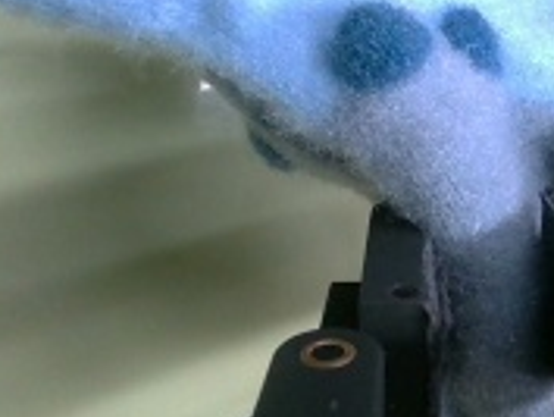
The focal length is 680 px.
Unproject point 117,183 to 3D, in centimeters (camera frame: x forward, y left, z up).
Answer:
(17.3, 3.6, 0.6)

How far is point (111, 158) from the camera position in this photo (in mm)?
174

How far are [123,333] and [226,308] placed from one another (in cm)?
2.5

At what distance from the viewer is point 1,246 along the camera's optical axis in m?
0.160

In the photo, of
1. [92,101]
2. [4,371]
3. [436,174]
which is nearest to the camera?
[436,174]

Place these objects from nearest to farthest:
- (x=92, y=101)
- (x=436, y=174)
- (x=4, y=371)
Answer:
1. (x=436, y=174)
2. (x=4, y=371)
3. (x=92, y=101)

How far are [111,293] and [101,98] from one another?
0.047m

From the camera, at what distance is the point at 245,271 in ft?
0.592

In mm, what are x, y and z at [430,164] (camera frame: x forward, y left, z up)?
(83, -19, 5)

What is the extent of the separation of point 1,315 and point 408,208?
104 millimetres

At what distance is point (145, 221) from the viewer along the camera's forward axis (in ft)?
0.571

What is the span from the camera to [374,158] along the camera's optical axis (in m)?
0.084

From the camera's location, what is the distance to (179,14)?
0.086 metres

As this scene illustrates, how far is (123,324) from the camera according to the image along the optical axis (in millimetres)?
167

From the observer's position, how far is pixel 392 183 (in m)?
0.085

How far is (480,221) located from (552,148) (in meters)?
0.027

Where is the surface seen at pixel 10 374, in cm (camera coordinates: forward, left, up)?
(15.6, 5.3, -3.4)

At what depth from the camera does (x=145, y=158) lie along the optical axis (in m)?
0.178

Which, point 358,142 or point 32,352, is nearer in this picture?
point 358,142

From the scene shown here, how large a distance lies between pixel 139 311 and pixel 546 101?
10.7cm

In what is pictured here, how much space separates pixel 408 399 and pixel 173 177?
0.119 m

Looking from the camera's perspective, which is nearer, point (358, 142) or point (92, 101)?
point (358, 142)

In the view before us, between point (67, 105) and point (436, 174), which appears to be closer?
point (436, 174)
